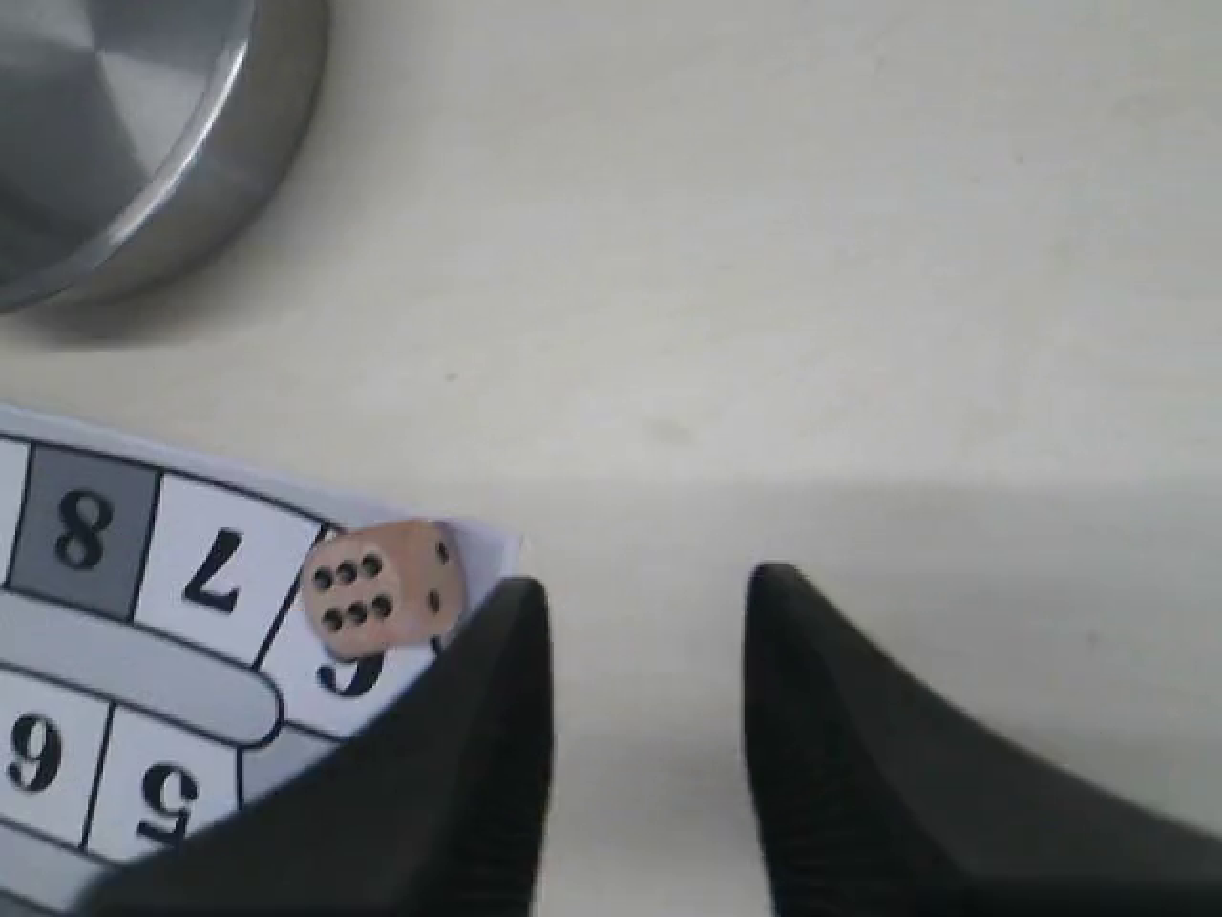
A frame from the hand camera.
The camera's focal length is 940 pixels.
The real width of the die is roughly 0.027 m.
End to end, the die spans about 0.038 m.
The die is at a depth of 0.217 m.
